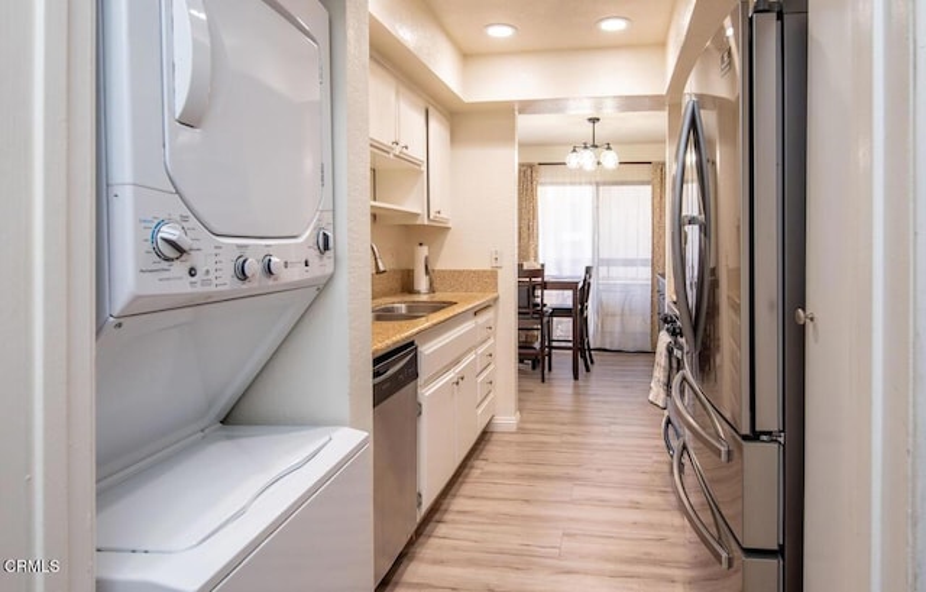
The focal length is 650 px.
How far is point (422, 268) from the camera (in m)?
4.125
